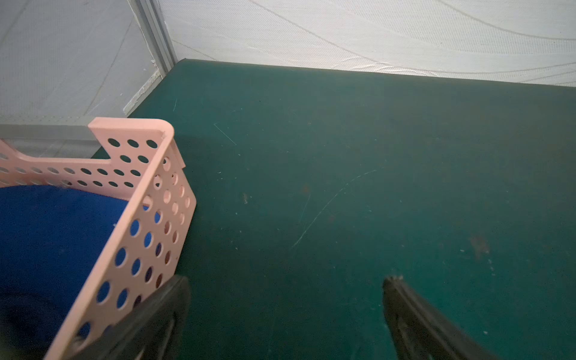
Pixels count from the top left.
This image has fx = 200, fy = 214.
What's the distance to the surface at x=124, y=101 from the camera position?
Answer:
Around 34 centimeters.
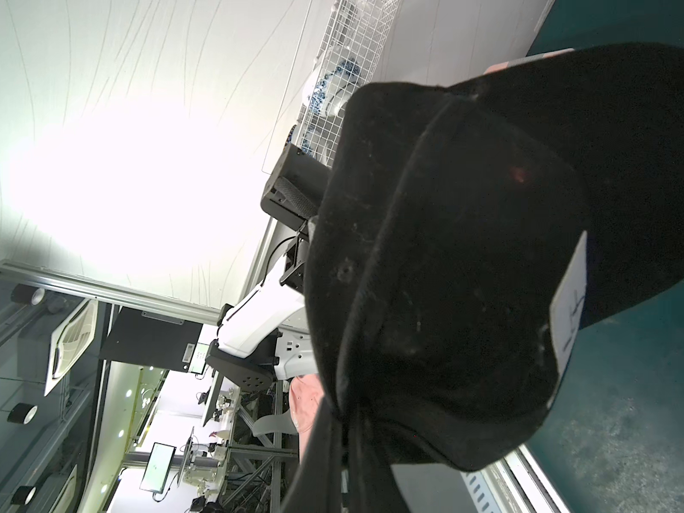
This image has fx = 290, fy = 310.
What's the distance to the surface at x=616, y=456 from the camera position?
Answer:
Around 32 centimeters.
